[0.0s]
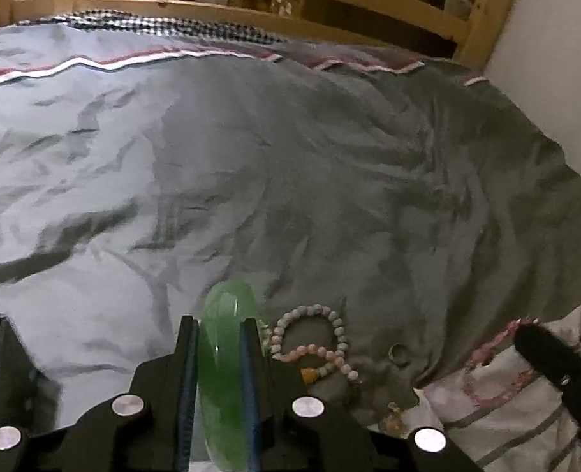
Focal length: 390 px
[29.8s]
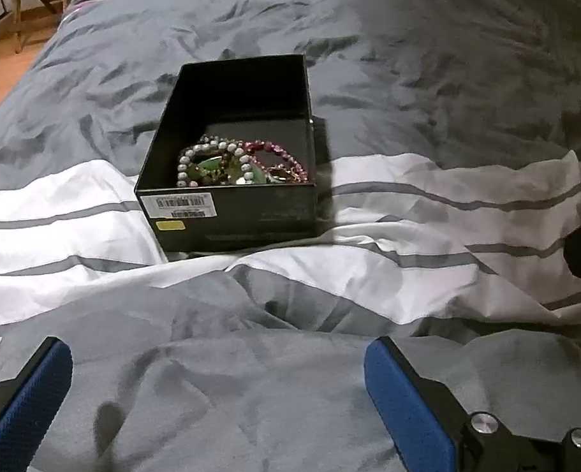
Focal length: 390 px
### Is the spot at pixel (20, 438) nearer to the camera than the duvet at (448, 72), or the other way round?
spot at pixel (20, 438)

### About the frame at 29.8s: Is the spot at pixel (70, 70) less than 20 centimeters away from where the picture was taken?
No

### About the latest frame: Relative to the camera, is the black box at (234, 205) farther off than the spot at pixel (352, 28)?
No

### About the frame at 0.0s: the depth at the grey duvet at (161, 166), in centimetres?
35

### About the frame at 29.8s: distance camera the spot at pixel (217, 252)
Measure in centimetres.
29

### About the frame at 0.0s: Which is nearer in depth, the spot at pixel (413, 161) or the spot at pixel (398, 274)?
spot at pixel (398, 274)

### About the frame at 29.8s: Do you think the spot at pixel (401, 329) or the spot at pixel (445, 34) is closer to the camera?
spot at pixel (401, 329)

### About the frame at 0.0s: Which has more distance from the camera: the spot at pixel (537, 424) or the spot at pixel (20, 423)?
spot at pixel (537, 424)

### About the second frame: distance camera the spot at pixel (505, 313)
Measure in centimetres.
25

